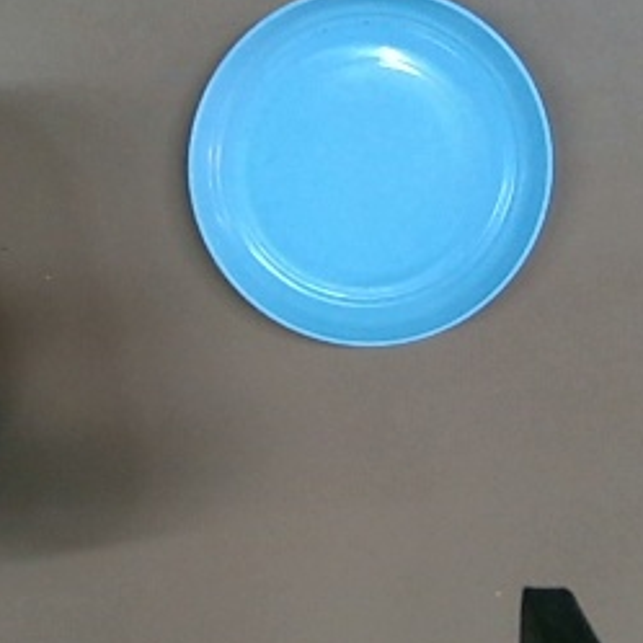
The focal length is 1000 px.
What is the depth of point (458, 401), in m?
0.591
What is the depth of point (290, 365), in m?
0.587
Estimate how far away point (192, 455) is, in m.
0.596
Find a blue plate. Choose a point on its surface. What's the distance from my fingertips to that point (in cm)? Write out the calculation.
Where the fingertips would meet: pixel (231, 613), depth ~ 16.4 cm
Blue plate: pixel (370, 148), depth ~ 55.8 cm
Ahead = object depth - fingertip depth = 55.8 - 16.4 = 39.4 cm
Right of the fingertips ~ 5.3 cm
Down from the fingertips ~ -11.1 cm
Distance = sqrt(ahead**2 + right**2 + down**2) = sqrt(39.4**2 + 5.3**2 + (-11.1)**2) = 41.3 cm
